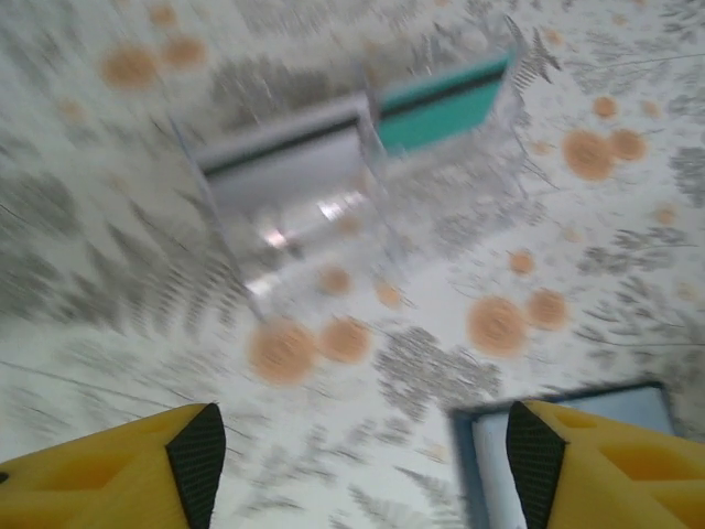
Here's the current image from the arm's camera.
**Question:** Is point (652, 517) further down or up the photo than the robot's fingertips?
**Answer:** down

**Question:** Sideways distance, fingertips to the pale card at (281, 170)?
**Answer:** left 4.1 centimetres

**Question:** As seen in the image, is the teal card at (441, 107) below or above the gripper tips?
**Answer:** above

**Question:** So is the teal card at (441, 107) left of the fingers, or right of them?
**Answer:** right

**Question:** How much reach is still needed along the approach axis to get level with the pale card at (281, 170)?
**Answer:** about 15.0 centimetres

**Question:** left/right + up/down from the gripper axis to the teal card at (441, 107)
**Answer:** right 4.6 centimetres / up 4.6 centimetres

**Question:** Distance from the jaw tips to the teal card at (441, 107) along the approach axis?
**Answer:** about 19.2 centimetres

